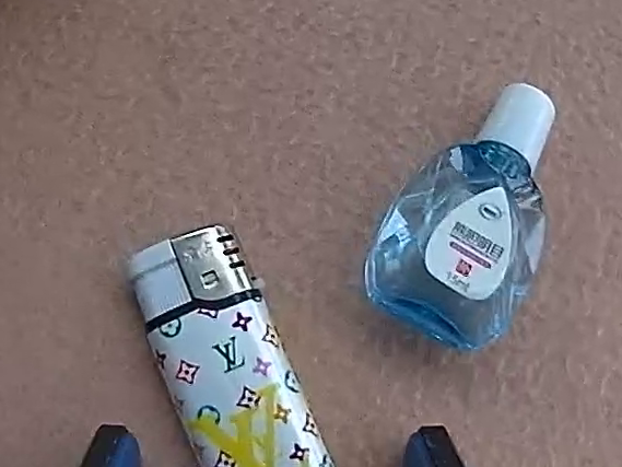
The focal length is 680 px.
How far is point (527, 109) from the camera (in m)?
0.13
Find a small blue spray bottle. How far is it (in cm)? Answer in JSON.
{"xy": [457, 246], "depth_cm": 11.6}
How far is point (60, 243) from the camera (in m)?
0.14
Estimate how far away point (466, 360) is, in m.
0.13
